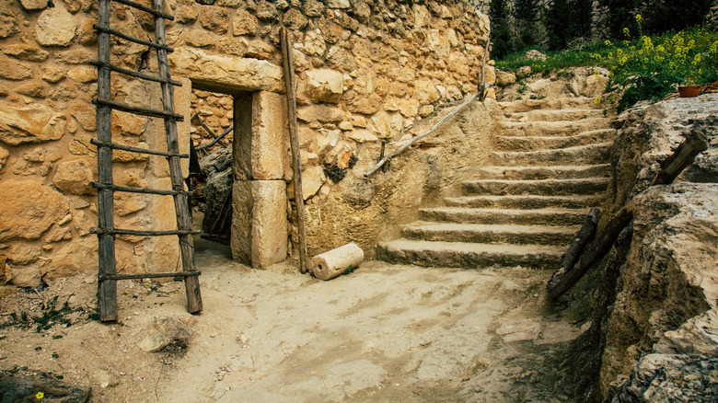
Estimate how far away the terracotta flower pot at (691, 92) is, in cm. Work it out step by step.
Endpoints: (678, 92), (701, 90)
Real span ≈ 18.5 cm
Span in pixels = √((701 − 678)² + (92 − 90)²) = 23 px
Focal length ≈ 400 px
Depth = focal length × real span ÷ span in pixels = 400 × 18.5 ÷ 23 = 321.7 cm
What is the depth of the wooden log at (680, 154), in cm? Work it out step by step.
Endpoints: (702, 132), (652, 185)
Real span ≈ 30.0 cm
Span in pixels = √((702 − 652)² + (185 − 132)²) = 73 px
Depth = focal length × real span ÷ span in pixels = 400 × 30.0 ÷ 73 = 164.4 cm
